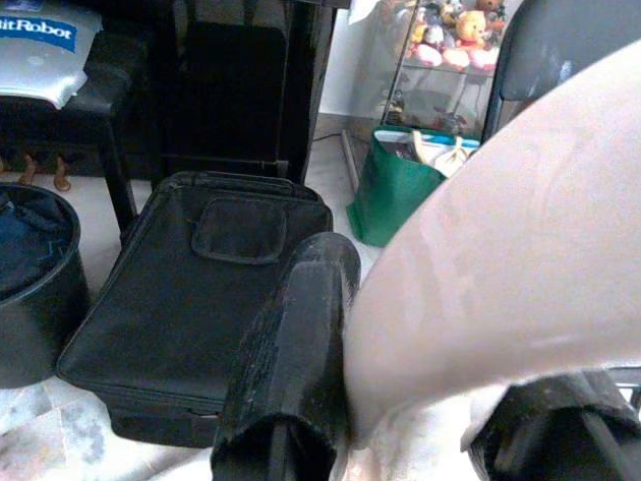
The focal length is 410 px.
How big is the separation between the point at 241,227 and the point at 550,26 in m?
0.589

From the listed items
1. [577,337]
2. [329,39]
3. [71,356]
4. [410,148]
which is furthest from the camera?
[410,148]

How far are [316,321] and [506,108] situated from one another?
0.633m

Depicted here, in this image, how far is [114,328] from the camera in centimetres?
59.7

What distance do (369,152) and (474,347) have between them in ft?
3.382

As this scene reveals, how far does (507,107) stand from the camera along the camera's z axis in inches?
23.52

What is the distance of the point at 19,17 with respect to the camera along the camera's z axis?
61.0cm

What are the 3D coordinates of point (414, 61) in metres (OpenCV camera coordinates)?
(0.230, -0.437, 1.004)

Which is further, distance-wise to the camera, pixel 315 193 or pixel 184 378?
pixel 315 193

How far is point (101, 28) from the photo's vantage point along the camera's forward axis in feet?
2.286

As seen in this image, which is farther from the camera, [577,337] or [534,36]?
[534,36]

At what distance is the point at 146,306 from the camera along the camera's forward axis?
63.5 cm

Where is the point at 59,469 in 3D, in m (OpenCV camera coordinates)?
(-0.433, 0.380, 0.693)

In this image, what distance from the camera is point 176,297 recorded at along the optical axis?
659 mm

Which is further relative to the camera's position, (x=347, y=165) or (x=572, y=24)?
(x=347, y=165)

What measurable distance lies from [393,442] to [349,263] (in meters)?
0.031

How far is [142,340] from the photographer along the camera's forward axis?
59.5 cm

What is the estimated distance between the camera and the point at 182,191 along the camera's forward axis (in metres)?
0.851

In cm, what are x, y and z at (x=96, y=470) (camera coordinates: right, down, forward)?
(-37.6, 38.6, 69.9)

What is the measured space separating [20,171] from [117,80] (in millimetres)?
612

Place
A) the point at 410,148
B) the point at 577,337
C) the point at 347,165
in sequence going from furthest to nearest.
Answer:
the point at 347,165 > the point at 410,148 > the point at 577,337

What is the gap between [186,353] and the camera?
23.40 inches

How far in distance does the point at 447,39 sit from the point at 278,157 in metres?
0.512
